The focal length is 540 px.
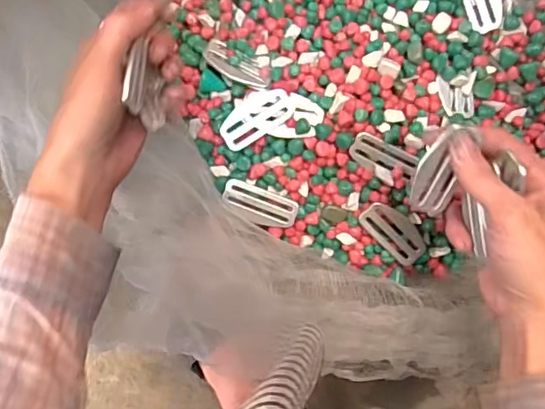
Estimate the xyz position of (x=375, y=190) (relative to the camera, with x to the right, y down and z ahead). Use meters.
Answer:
(0.080, -0.011, 0.423)

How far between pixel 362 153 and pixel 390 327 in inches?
5.27

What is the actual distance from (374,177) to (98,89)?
0.22 m

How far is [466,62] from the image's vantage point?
16.64 inches

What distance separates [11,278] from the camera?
296 millimetres

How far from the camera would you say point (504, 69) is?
433 mm

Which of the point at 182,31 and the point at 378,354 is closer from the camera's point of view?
the point at 378,354

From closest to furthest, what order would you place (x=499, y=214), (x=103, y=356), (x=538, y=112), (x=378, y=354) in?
1. (x=499, y=214)
2. (x=378, y=354)
3. (x=538, y=112)
4. (x=103, y=356)

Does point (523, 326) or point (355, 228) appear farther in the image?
point (355, 228)

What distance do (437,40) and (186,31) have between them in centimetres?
20.2

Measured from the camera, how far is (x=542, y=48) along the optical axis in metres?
0.43

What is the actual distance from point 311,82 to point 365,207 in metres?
0.10

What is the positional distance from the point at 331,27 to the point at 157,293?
25.0 cm

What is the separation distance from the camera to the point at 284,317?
386 mm

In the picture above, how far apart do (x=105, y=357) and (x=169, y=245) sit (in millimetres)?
279

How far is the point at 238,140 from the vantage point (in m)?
0.42

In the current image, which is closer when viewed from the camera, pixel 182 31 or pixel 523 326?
pixel 523 326

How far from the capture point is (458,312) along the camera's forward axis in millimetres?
402

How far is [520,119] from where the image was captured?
17.13 inches

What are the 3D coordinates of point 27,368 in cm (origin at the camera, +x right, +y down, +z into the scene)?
(-13.0, 8.7, 28.7)

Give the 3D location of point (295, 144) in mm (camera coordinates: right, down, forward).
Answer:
(17, -46, 414)

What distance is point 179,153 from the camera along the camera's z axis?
1.399ft

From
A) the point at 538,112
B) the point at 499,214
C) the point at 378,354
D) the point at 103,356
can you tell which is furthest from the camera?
the point at 103,356
